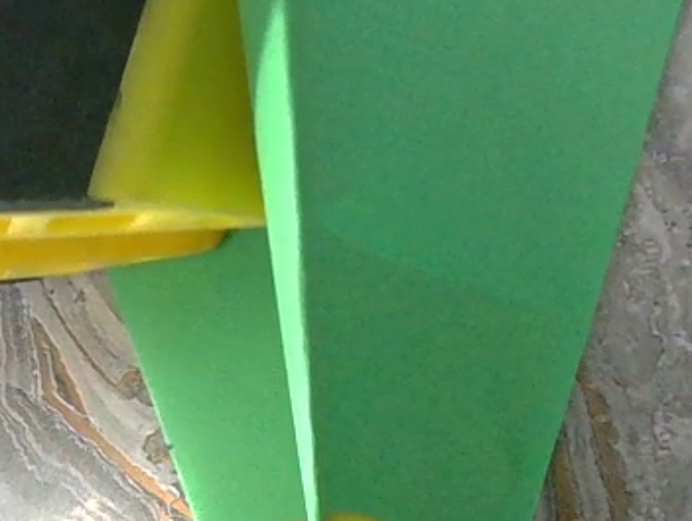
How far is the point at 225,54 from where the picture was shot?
82 mm

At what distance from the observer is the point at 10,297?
0.15 m

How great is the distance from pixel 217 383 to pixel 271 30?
67mm

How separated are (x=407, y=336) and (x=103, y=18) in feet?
0.22

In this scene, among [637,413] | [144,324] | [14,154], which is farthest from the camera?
[144,324]

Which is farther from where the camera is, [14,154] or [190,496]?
[190,496]

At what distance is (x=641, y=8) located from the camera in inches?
4.82

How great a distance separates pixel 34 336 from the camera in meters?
0.15

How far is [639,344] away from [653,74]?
0.04m

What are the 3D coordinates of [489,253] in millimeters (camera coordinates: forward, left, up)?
(121, -22, 1)

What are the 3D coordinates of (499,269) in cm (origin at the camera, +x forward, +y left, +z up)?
(12.1, -2.4, -0.1)

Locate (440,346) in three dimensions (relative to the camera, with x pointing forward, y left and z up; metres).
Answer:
(0.120, -0.015, -0.013)

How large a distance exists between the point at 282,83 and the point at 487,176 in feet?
0.14

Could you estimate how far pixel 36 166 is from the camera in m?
0.07

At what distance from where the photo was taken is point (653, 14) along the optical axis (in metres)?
0.12

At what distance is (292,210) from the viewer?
0.10m

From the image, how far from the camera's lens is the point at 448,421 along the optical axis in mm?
119

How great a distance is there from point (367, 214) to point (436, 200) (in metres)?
0.01

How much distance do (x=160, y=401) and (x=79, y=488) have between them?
0.02m

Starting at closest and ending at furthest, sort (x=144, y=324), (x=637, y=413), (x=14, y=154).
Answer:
(x=14, y=154) → (x=637, y=413) → (x=144, y=324)

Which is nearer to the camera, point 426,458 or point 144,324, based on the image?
point 426,458

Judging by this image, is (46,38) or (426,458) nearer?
(46,38)

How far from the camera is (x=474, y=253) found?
121mm
